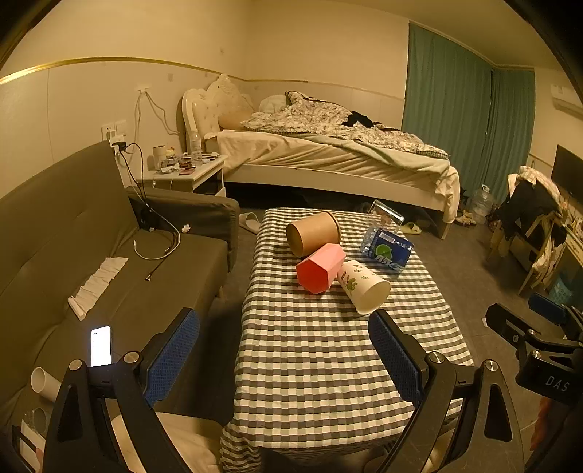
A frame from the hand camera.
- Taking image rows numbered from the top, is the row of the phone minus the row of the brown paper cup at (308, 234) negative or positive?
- Positive
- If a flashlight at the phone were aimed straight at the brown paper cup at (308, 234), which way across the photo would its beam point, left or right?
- Right
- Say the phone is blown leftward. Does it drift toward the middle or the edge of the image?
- The edge
